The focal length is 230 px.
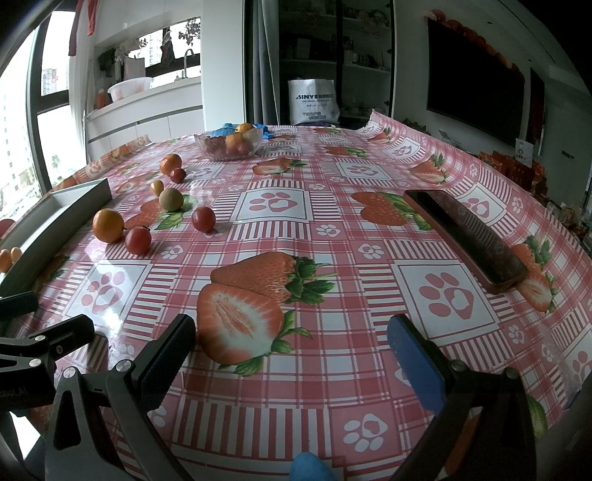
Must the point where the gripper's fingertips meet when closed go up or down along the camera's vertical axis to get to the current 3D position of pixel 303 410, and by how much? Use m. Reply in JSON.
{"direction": "down", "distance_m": 0.032}

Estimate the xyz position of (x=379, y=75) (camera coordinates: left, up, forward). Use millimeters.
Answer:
(-717, 1437, 1314)

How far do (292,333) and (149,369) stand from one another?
73mm

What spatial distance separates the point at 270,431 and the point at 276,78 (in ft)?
4.880

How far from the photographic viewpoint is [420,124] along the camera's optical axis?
1.696 m

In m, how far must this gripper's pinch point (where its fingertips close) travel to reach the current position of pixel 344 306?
0.031

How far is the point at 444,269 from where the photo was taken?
0.495ft

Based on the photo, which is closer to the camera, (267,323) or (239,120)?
(267,323)

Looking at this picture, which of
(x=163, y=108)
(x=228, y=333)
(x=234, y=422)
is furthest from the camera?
(x=163, y=108)

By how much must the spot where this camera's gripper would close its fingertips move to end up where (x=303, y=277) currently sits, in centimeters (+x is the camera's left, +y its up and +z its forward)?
(-0.8, 2.1, 1.8)

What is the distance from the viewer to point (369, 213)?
0.215m

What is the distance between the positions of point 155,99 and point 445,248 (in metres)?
1.803

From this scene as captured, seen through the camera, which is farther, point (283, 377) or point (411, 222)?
point (411, 222)

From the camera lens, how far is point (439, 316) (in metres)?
0.118

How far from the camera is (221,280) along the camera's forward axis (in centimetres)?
14.5

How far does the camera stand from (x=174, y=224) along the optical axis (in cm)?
20.3

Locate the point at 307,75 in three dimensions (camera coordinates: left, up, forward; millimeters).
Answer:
(-128, 1311, 1302)

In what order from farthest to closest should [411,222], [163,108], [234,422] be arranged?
1. [163,108]
2. [411,222]
3. [234,422]

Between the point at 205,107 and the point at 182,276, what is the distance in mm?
1433

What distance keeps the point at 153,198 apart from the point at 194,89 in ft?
4.616

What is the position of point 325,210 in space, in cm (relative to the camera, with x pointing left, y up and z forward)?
(-3.4, 4.2, 22.0)

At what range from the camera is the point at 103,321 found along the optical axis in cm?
11.2

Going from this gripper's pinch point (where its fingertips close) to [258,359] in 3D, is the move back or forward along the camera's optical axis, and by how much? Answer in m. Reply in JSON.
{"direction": "back", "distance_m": 0.028}

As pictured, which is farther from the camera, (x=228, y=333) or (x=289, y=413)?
(x=228, y=333)

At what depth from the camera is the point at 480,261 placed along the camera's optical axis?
0.470ft

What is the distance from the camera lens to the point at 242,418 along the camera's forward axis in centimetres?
7.7

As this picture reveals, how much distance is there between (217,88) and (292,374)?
1513mm
